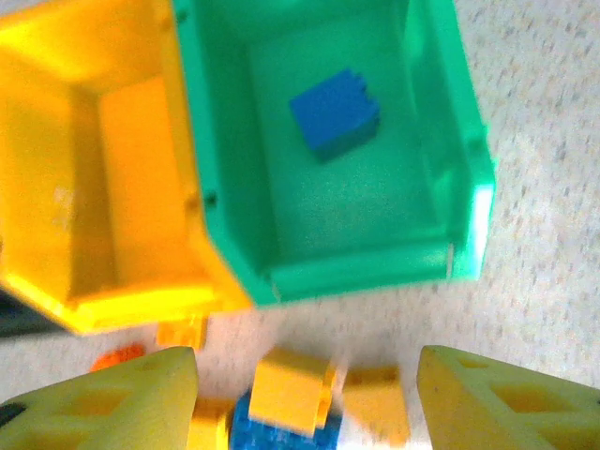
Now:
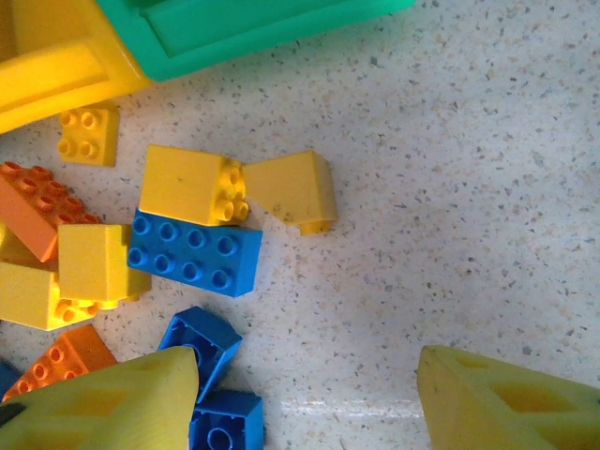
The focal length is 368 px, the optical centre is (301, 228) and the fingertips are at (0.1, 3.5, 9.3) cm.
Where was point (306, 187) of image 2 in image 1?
[396, 410]
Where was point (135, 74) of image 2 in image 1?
[248, 307]
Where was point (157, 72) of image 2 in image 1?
[267, 307]
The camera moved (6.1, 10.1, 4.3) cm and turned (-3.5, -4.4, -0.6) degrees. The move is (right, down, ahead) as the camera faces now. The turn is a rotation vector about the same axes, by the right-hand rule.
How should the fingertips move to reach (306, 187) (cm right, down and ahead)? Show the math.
Match in image 1: (396, 410)
Lens distortion: small
Without the rotation = (396, 410) rotated by (3.5, 4.4, 0.6) degrees = (422, 388)
Parallax in y = 388 - 187 = 201 px
Pixels from centre = 388 - 228 = 160 px
Depth = (focal length * move down - pixels from centre * move ahead) / parallax = (368 * 10.1 - 160 * 4.3) / 201 = (3716.8 - 688) / 201 = 3028.8 / 201 = 15.1 cm
Right of the camera = (x - centre x) * depth / focal length = (306 - 301) * 15.1 / 368 = 0.2 cm
Down from the camera = (y - centre y) * depth / focal length = (187 - 228) * 15.1 / 368 = -1.7 cm
Offset = (right, down, depth) - fingertips = (0.2, -1.7, 15.1) - (0.1, 3.5, 9.3) = (0.1, -5.2, 5.8) cm
Would the fingertips close on that exact spot? no
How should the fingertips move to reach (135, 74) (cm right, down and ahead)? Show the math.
Match in image 1: (248, 307)
Lens distortion: small
Without the rotation = (248, 307) rotated by (3.5, 4.4, 0.6) degrees = (276, 283)
Parallax in y = 283 - 74 = 209 px
Pixels from centre = 283 - 228 = 55 px
Depth = (focal length * move down - pixels from centre * move ahead) / parallax = (368 * 10.1 - 55 * 4.3) / 209 = (3716.8 - 236.5) / 209 = 3480.3 / 209 = 16.7 cm
Right of the camera = (x - centre x) * depth / focal length = (135 - 301) * 16.7 / 368 = -7.5 cm
Down from the camera = (y - centre y) * depth / focal length = (74 - 228) * 16.7 / 368 = -7.0 cm
Offset = (right, down, depth) - fingertips = (-7.5, -7.0, 16.7) - (0.1, 3.5, 9.3) = (-7.6, -10.5, 7.4) cm
Would the fingertips close on that exact spot? no
